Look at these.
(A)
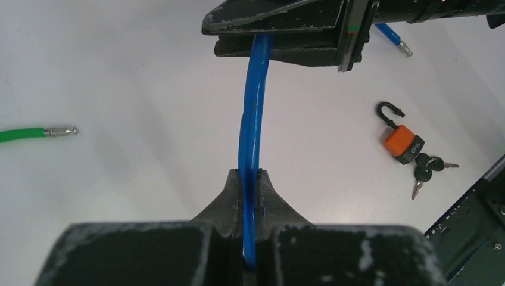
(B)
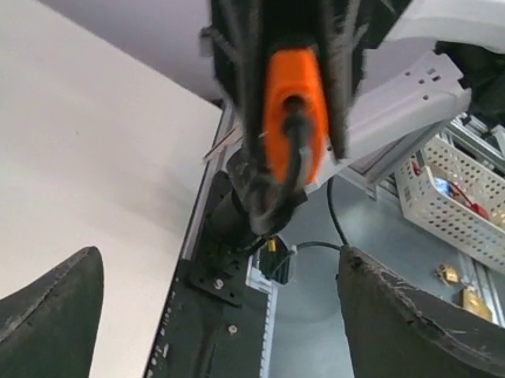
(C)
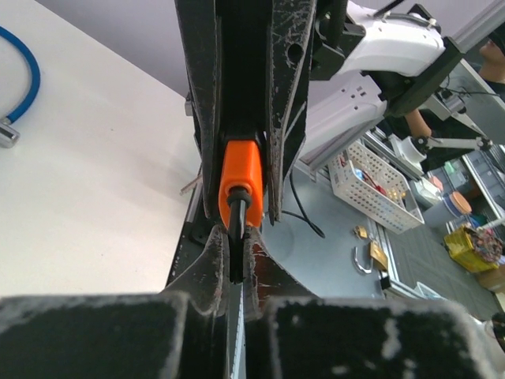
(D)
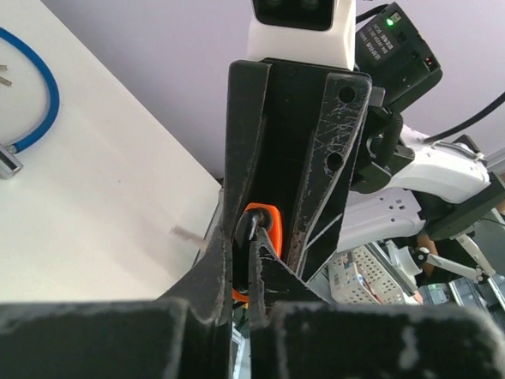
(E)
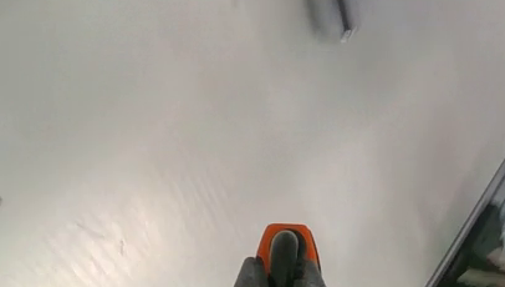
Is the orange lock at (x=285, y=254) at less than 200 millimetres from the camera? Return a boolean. True
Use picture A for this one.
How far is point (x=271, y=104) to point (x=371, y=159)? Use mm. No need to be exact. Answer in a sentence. The segment joining point (x=271, y=104) and point (x=371, y=159) has a length of 165 millimetres.
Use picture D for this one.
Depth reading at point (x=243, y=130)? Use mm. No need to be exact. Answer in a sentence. The distance from the camera to point (x=243, y=130) comes out to 187 millimetres.
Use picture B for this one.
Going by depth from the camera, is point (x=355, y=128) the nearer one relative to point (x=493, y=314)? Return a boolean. True
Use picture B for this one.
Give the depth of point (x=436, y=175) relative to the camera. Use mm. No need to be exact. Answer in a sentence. From where the picture was taken, point (x=436, y=175) is about 1066 millimetres away.
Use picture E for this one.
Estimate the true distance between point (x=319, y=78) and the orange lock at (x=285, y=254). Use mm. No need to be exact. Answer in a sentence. The straight-line distance between point (x=319, y=78) and the orange lock at (x=285, y=254) is 217 millimetres.
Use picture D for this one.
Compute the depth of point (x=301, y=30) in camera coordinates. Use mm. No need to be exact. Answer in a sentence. The estimated depth of point (x=301, y=30) from the camera is 193 millimetres.
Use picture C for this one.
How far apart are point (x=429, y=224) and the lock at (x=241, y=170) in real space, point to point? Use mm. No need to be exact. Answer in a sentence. The straight-line distance between point (x=429, y=224) and the lock at (x=241, y=170) is 3957 millimetres.
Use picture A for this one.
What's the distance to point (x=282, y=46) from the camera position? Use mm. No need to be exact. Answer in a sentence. Point (x=282, y=46) has a depth from the camera of 165 millimetres.
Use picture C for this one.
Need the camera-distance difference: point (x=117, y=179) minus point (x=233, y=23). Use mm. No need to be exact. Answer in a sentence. From the camera, point (x=117, y=179) is more distant than point (x=233, y=23) by 343 millimetres.
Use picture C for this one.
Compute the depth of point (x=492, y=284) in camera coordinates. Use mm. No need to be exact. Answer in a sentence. Point (x=492, y=284) has a depth from the camera of 3462 millimetres.
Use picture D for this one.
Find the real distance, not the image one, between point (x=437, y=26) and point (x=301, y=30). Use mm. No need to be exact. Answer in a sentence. The distance separating point (x=437, y=26) and point (x=301, y=30) is roughly 569 millimetres.
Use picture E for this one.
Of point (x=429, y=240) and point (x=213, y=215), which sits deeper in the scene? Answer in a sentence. Of point (x=429, y=240) and point (x=213, y=215), the one with the larger depth is point (x=429, y=240).
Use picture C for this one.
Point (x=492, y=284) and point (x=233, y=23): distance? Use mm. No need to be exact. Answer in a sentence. distance from point (x=492, y=284) to point (x=233, y=23) is roughly 4217 millimetres
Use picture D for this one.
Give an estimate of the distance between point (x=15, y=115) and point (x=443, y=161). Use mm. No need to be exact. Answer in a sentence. The direct distance between point (x=15, y=115) and point (x=443, y=161) works out to 519 millimetres.
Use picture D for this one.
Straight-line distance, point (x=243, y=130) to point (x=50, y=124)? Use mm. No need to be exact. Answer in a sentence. Point (x=243, y=130) and point (x=50, y=124) are 416 millimetres apart.
